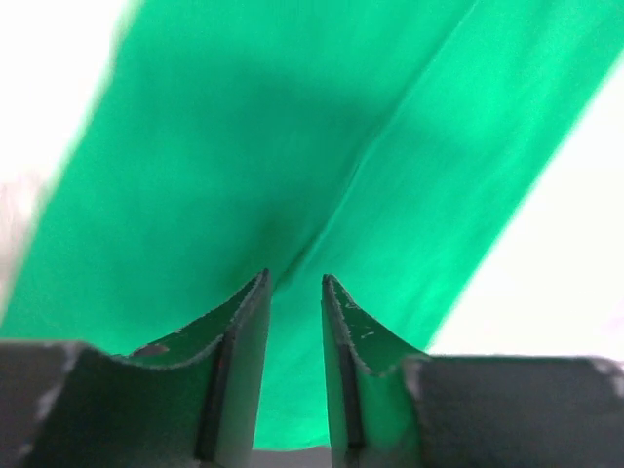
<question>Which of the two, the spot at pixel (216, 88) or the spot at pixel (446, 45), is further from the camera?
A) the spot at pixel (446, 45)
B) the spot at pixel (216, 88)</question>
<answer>A</answer>
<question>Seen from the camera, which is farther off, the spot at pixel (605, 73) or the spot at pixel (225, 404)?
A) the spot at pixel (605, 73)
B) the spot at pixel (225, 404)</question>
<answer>A</answer>
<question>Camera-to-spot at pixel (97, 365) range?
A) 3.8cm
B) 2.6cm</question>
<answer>A</answer>
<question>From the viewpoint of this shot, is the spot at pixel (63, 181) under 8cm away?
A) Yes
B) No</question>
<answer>B</answer>
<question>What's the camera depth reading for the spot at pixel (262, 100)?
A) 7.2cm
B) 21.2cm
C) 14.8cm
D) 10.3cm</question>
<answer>C</answer>
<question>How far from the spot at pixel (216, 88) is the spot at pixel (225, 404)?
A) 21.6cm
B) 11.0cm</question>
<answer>B</answer>
